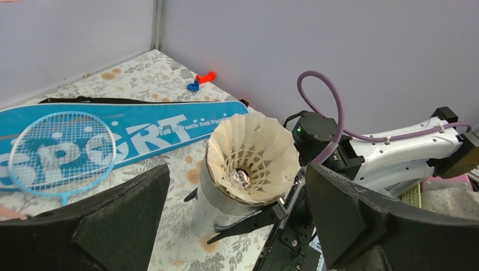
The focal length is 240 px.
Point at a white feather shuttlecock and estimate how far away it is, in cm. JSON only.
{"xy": [253, 155], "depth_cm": 18.9}
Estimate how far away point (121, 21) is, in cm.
75.7
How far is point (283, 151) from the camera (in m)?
0.18
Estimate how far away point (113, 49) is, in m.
0.79
